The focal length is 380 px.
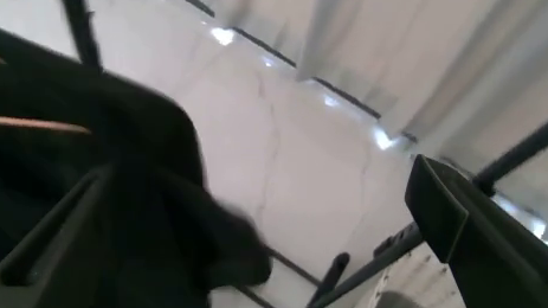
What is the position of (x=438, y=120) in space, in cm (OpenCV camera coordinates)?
(54.5, -11.0, 134.5)

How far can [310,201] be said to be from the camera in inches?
50.53

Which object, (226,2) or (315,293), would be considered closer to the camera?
(315,293)

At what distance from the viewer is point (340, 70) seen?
4.982 ft

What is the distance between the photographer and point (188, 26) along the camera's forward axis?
5.334 feet

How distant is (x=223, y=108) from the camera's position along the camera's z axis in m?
1.425

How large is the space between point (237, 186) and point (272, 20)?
709 mm

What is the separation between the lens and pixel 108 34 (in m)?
1.514

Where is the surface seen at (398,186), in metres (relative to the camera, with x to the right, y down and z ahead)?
(0.432, 0.117, 1.391)

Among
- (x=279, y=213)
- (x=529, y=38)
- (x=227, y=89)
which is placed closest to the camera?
(x=529, y=38)

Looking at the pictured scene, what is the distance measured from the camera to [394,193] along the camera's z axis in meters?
1.371

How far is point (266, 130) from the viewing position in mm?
1410

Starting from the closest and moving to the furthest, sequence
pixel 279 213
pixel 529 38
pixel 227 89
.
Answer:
pixel 529 38 < pixel 279 213 < pixel 227 89

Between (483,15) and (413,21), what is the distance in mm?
224

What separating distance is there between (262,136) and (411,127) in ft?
1.755

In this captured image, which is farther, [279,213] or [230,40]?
[230,40]

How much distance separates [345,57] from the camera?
1.481 m

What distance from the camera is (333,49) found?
1.473 meters

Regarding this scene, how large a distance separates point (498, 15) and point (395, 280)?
74.6 cm

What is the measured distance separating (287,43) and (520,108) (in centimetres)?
82.4

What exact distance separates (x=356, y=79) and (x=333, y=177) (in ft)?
1.326

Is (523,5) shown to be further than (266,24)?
No

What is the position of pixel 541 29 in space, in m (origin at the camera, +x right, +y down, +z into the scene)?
(0.634, -0.296, 0.992)
